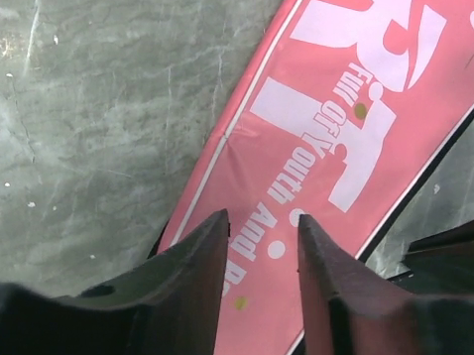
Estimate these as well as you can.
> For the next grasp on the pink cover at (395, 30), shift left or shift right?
right
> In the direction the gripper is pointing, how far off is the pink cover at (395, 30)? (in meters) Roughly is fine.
0.18
